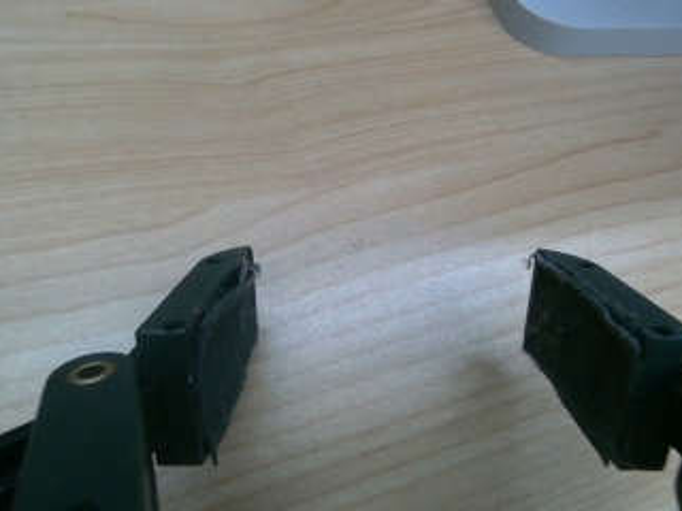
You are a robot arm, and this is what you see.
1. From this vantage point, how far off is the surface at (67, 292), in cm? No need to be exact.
I'd say 11 centimeters.
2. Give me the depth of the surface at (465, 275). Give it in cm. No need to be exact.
About 12 centimeters from the camera.
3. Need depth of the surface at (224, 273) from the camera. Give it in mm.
Close to 82 millimeters.
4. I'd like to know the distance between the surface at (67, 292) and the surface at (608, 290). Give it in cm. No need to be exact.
~11 centimeters
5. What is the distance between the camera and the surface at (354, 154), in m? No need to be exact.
0.14 meters, roughly.
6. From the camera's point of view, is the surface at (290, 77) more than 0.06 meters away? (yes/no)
yes
